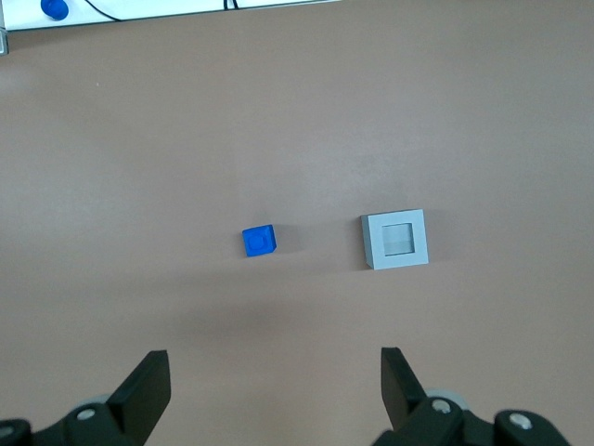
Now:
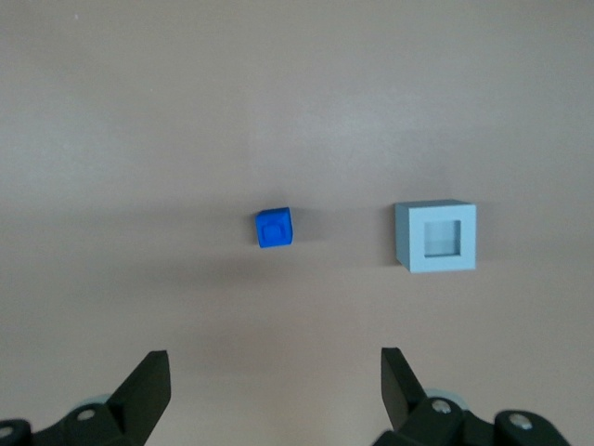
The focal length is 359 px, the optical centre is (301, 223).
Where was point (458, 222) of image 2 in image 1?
[410, 225]
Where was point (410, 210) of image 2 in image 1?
[369, 217]
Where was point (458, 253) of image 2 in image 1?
[413, 251]
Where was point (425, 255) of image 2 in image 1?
[385, 254]
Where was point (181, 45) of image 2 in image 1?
[179, 100]
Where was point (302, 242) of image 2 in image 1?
[284, 252]
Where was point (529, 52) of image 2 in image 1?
[456, 88]
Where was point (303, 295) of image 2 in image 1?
[288, 300]
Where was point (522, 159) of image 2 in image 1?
[463, 172]
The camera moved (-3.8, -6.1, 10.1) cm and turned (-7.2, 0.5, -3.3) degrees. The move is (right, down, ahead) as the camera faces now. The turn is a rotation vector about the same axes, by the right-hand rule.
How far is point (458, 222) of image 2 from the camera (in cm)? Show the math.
Match in image 1: (410, 225)
Lens distortion: small
Corrected for the turn = (410, 225) rotated by (7.2, -0.5, 3.3) degrees = (408, 186)
Parallax in x = 408 - 458 = -50 px
Pixels from centre = 408 - 301 = 107 px
Depth = (focal length * move right - pixels from centre * move ahead) / parallax = (359 * (-3.8) - 107 * 10.1) / (-50) = (-1364.2 - 1080.7) / (-50) = -2444.9 / (-50) = 48.9 cm
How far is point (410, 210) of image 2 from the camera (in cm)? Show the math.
Match in image 1: (369, 217)
Lens distortion: small
Corrected for the turn = (369, 217) rotated by (7.2, -0.5, 3.3) degrees = (368, 176)
Parallax in x = 368 - 410 = -42 px
Pixels from centre = 368 - 301 = 67 px
Depth = (focal length * move right - pixels from centre * move ahead) / parallax = (359 * (-3.8) - 67 * 10.1) / (-42) = (-1364.2 - 676.7) / (-42) = -2040.9 / (-42) = 48.6 cm
